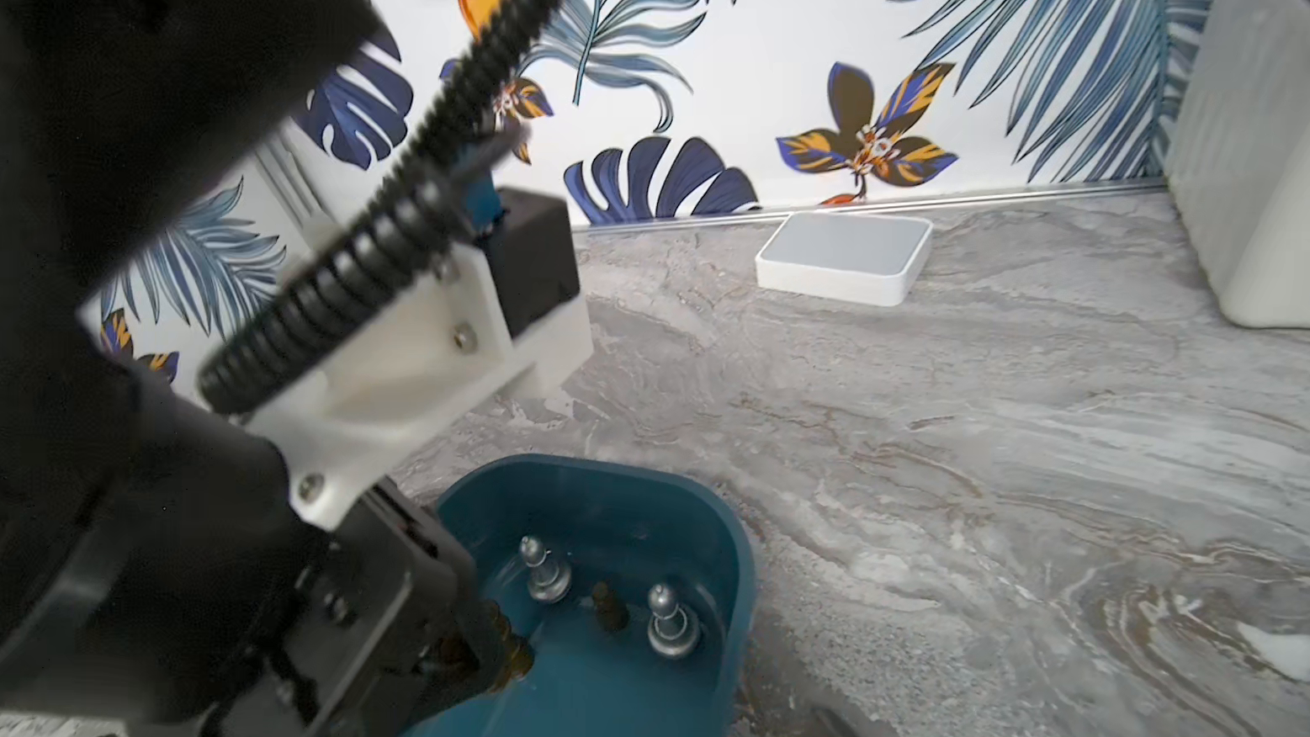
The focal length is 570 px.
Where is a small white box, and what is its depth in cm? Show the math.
Pixel: (840, 255)
Edges: (766, 243), (922, 265)
Span in pixels = sqrt((922 - 766)^2 + (265 - 243)^2) = 158 px
Actual span ≈ 10.9 cm
Distance = focal length * actual span / span in pixels = 570 * 10.9 / 158 = 39.3 cm
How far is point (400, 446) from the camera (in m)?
0.127
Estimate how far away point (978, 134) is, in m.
0.443
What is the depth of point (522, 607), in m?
0.309
